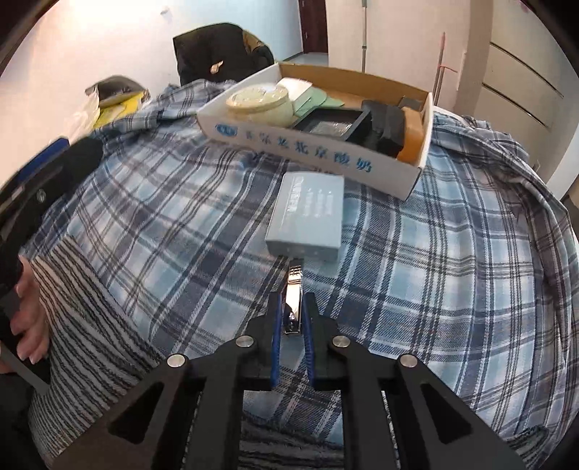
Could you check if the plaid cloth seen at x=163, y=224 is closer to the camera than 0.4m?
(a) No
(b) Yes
b
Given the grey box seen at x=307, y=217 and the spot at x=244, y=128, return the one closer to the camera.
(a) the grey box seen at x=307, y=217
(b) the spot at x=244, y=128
a
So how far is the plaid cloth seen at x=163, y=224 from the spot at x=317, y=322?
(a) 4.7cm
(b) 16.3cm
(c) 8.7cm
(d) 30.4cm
b
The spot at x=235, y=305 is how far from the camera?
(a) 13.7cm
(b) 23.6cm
a
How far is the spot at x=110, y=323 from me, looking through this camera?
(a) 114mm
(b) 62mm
a
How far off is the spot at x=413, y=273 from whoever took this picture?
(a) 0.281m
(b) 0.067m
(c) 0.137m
c
